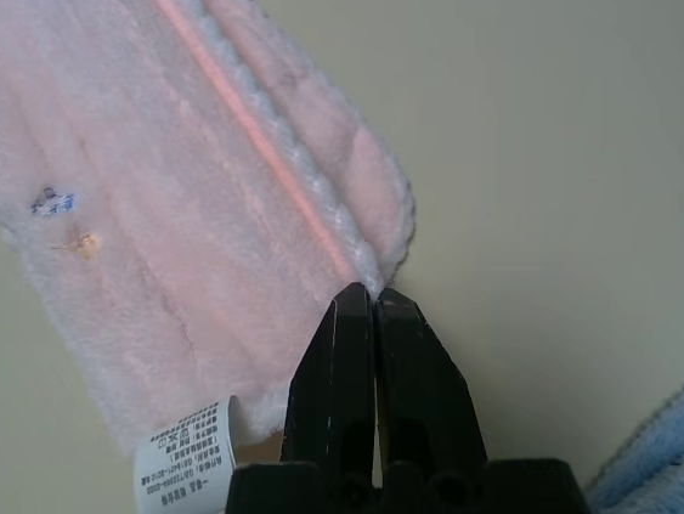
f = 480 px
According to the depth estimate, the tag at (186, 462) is 10.4 cm from the camera.
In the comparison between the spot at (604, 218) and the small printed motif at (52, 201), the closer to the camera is the small printed motif at (52, 201).
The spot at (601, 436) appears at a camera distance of 15.8 cm.
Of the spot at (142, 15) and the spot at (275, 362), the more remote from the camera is the spot at (142, 15).
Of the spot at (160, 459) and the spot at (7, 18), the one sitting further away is the spot at (7, 18).
